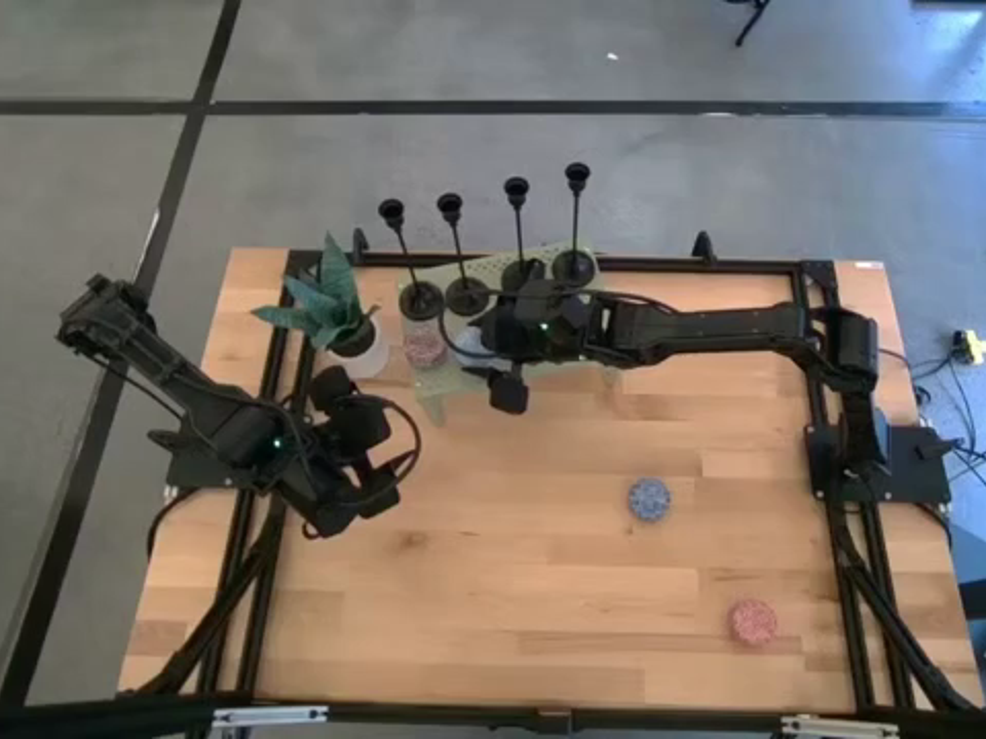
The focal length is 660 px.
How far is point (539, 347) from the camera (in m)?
0.839
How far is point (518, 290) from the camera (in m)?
0.884
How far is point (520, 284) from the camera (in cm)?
88.6
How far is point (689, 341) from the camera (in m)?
0.754
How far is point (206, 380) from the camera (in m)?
0.666
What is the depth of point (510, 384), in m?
0.856
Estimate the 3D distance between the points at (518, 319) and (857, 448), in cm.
50.2
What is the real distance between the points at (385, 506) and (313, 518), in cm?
12.3
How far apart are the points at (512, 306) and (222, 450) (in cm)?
40.3
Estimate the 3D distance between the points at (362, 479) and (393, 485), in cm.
4.0
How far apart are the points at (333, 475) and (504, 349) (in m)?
0.251
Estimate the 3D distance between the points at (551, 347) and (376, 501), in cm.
28.4
